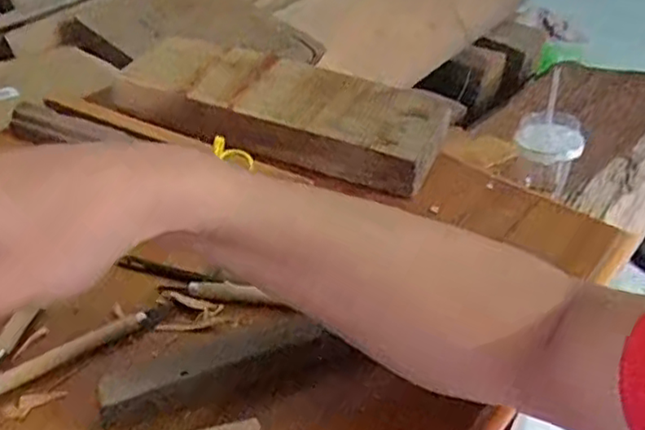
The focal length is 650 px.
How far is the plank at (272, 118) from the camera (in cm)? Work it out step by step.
Edge pixels: (128, 65), (440, 151)
Physical size ≈ 31.7 cm
Apparent size = √((440 − 128)² + (151 − 65)²) = 324 px
Depth = focal length × physical size / apparent size = 650 × 31.7 / 324 = 63.6 cm
